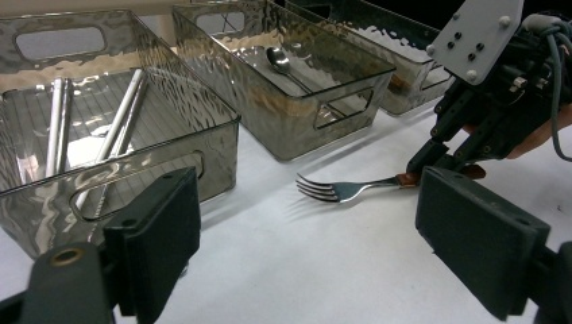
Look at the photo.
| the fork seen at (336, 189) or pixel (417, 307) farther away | fork seen at (336, 189) |
